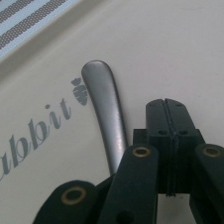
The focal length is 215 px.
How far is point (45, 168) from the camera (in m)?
0.11
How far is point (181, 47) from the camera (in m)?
0.14
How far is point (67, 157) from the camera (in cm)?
11.6
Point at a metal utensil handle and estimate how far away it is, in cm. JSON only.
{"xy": [102, 102], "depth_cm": 12.6}
